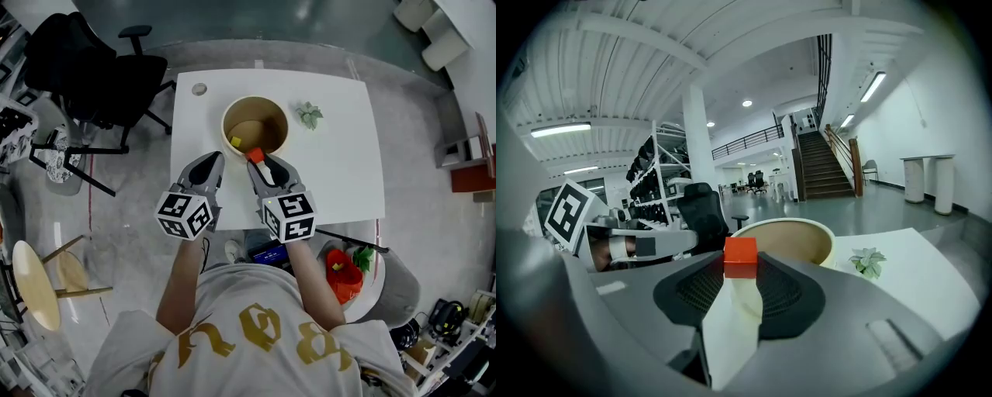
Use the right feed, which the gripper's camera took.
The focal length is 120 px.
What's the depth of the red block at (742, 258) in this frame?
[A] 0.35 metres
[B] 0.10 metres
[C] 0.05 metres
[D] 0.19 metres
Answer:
B
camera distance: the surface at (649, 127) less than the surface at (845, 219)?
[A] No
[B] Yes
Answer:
A
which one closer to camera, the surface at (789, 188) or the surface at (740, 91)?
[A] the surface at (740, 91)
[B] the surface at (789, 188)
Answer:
B
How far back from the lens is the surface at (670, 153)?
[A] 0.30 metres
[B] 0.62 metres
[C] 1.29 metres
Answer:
C
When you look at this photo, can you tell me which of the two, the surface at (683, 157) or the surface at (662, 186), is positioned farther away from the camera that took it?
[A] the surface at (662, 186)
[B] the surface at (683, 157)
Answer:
B
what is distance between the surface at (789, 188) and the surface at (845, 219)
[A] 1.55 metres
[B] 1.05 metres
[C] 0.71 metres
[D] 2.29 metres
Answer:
A
